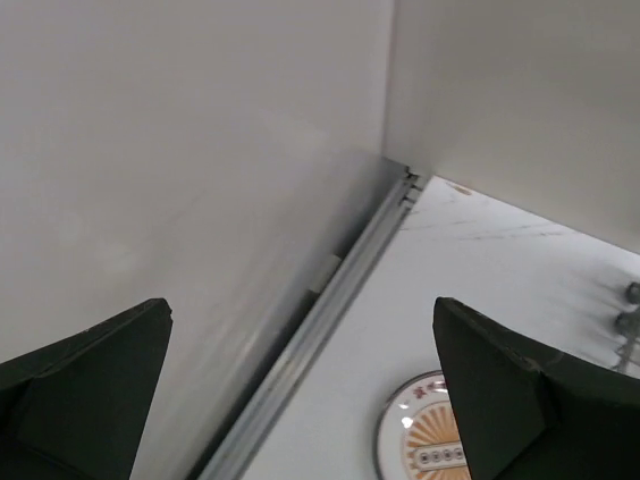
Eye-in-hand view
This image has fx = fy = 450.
(1) I'm trying to tell which is farther from the camera, the metal rail @ (325, 308) or the point at (65, 226).
Solution: the metal rail @ (325, 308)
(2) What's farther from the viewpoint: the point at (470, 455) or the sunburst plate @ (427, 449)?
Solution: the sunburst plate @ (427, 449)
(3) Would you say the point at (280, 226) or the point at (33, 232) is farther from the camera?
Solution: the point at (280, 226)
(4) Which of the point at (493, 217) or the point at (570, 118) is the shorter distance from the camera?
Solution: the point at (570, 118)
(5) Can you tell how far the point at (363, 440) is from the camera?
Solution: 22.5 in
